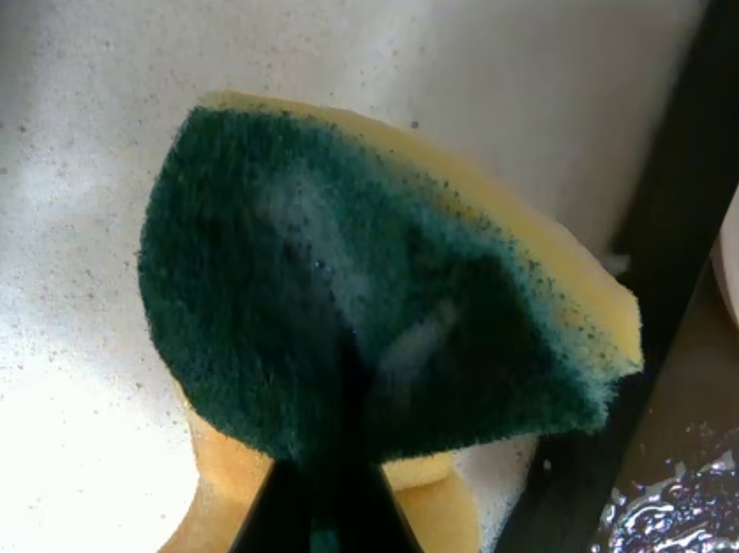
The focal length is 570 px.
Q: Is the spot at column 224, row 254 nearer the camera than the spot at column 71, row 7, or is it the reverse?
A: The spot at column 224, row 254.
Q: Quick one: the spot at column 376, row 224 nearer the lens than the spot at column 447, row 94? (yes/no)
A: Yes.
Q: Find the depth of the sponge @ column 348, row 268. Not visible? Then just say 'NOT_FOUND'.
A: Roughly 0.085 meters.
